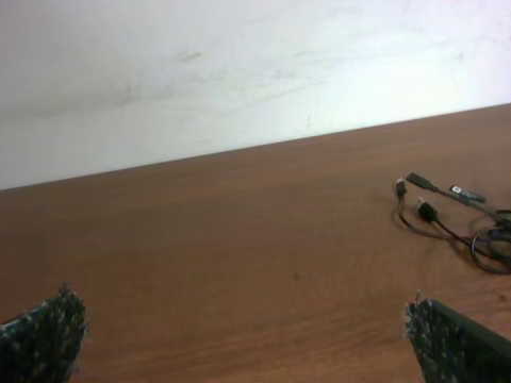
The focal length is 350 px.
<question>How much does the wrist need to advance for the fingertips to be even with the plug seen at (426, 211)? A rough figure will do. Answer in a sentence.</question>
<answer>I'd say 275 millimeters.</answer>
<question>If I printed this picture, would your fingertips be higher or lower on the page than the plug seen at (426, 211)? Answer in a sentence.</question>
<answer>In the picture, the fingertips appear lower than the plug seen at (426, 211).</answer>
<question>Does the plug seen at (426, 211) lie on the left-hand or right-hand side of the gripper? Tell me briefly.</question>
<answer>Right for the plug seen at (426, 211).</answer>
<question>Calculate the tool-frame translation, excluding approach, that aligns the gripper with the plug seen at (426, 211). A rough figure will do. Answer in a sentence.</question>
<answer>The gripper should go 196 millimeters to the right and 121 millimeters down.</answer>
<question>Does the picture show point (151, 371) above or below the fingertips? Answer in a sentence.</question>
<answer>Point (151, 371) appears below the fingertips in the picture.</answer>
